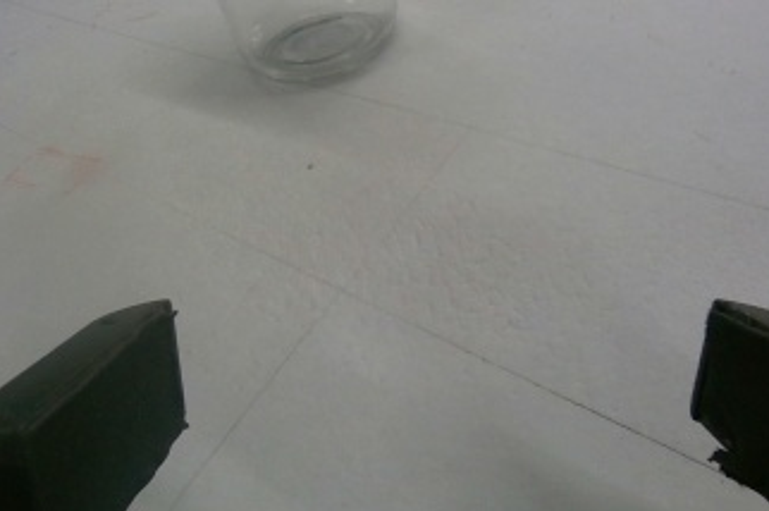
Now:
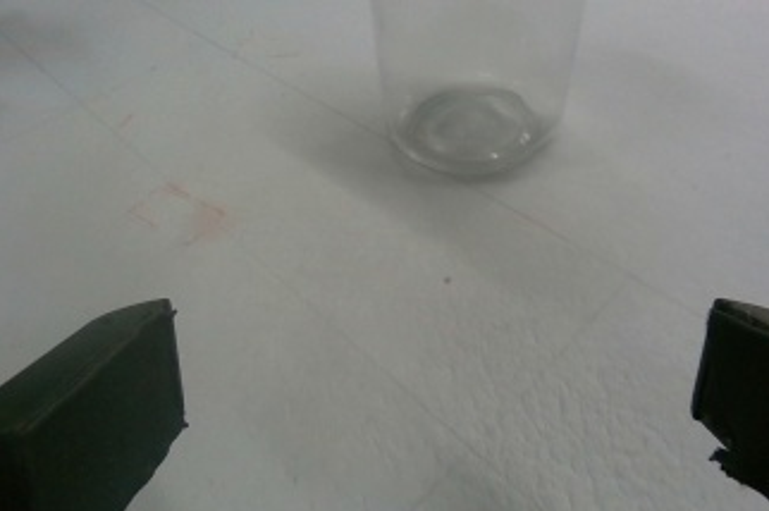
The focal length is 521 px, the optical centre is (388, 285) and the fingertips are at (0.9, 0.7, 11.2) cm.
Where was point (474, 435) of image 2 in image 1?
[343, 280]
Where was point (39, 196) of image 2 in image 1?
out of view
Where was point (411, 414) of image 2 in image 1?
[287, 276]
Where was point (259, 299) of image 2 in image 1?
[140, 221]
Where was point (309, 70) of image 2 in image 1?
[167, 25]
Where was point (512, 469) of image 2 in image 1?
[379, 297]
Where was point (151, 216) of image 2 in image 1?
[29, 178]
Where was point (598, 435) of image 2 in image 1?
[451, 254]
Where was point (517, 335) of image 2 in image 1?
[375, 195]
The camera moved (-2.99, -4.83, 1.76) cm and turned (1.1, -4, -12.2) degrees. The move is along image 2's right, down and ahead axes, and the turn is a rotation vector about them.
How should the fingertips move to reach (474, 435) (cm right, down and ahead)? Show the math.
Match in image 1: (343, 280)
Lens distortion: small
Corrected for the turn = (343, 280) rotated by (-1.1, 4, 12.2) degrees = (380, 284)
Shift in y = 284 − 435 = -151 px
Pixels from centre = 284 − 285 = -1 px
Depth = (focal length × move down − pixels from centre × move ahead) ÷ shift = (521 × (-4.83) − (-1) × 1.76) ÷ (-151) = (-2516.43 − (-1.76)) ÷ (-151) = -2514.67 ÷ (-151) = 16.7 cm
Right of the camera = (x − centre x) × depth ÷ focal length = (474 − 388) × 16.7 ÷ 521 = 2.8 cm
Down from the camera = (y − centre y) × depth ÷ focal length = (435 − 285) × 16.7 ÷ 521 = 4.8 cm
Offset = (right, down, depth) − fingertips = (2.8, 4.8, 16.7) − (0.9, 0.7, 11.2) = (1.9, 4.1, 5.5) cm
Between the fingers? no
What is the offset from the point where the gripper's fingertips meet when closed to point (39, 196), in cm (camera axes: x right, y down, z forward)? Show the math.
Match in image 1: out of view, so can't triangulate
Estimated depth ≈ 26.0 cm
Right of the camera ≈ -17.6 cm
Down from the camera ≈ -4.5 cm
Offset = (right, down, depth) − fingertips = (-17.6, -4.5, 26.0) − (0.9, 0.7, 11.2) = (-18.5, -5.2, 14.8) cm
Between the fingers? no
